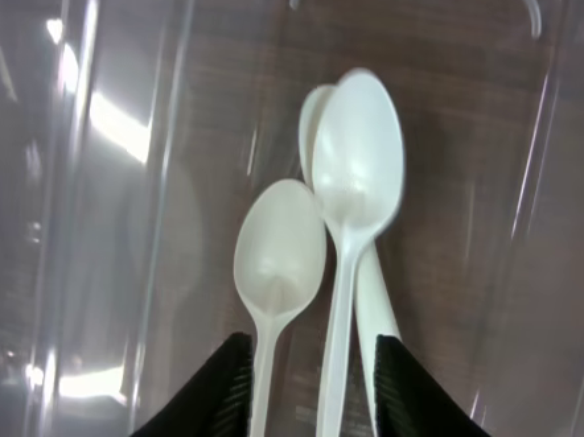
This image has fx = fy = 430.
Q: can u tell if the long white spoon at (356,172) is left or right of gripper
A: right
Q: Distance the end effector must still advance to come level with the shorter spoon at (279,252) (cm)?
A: 7.9 cm
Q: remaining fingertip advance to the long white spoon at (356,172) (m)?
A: 0.082 m
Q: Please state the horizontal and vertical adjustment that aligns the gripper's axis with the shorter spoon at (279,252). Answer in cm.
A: left: 1.4 cm and down: 2.3 cm
